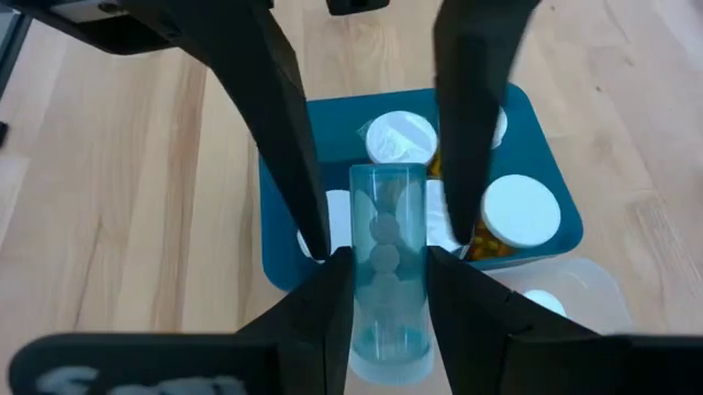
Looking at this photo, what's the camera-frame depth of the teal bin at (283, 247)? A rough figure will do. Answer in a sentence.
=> Its depth is about 204 millimetres.
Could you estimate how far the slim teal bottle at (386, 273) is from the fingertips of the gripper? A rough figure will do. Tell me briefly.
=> About 13 millimetres from the slim teal bottle at (386, 273).
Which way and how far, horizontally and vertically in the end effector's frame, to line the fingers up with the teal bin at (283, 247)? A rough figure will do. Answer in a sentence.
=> To center the teal bin at (283, 247) on the tool axis, the gripper moves 51 millimetres left and 42 millimetres down.
